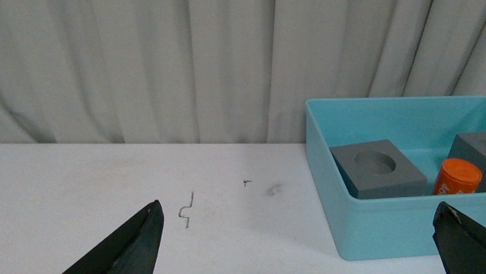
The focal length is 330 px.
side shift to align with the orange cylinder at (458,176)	Right 22 cm.
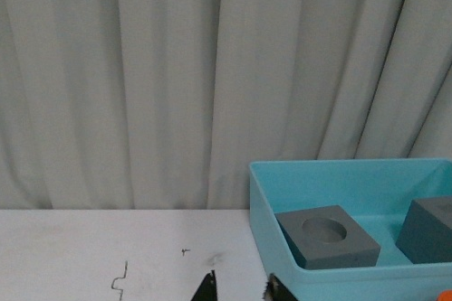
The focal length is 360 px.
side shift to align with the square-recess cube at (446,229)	Right 29 cm.
